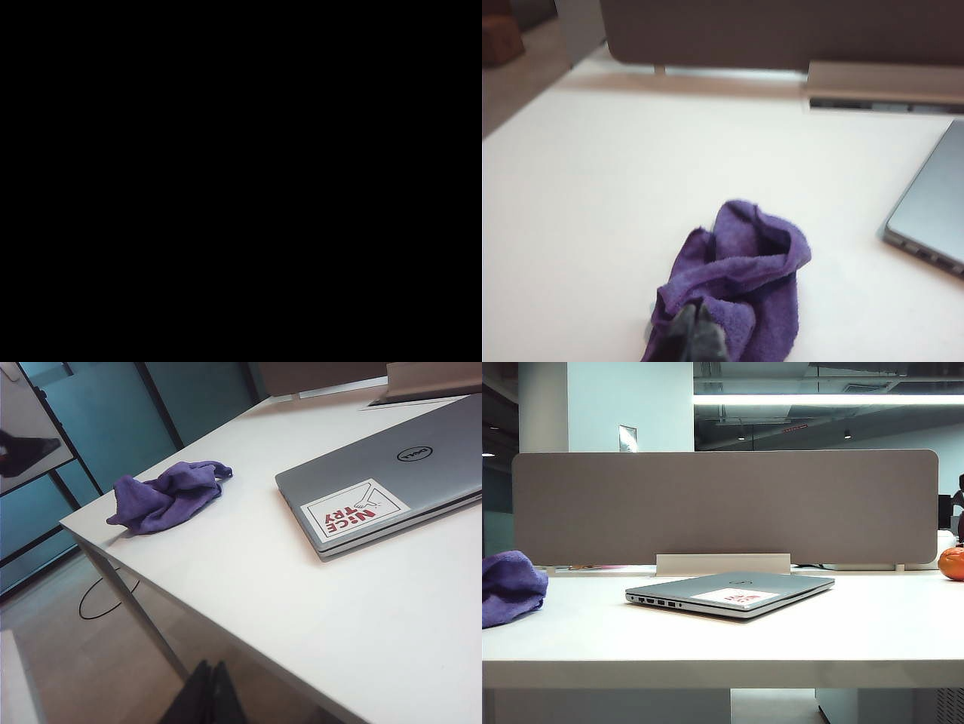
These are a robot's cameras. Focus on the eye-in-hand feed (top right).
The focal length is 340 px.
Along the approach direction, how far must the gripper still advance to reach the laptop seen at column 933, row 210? 258 mm in the pointing direction.
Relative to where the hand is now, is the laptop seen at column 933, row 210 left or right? For the laptop seen at column 933, row 210, it's right.
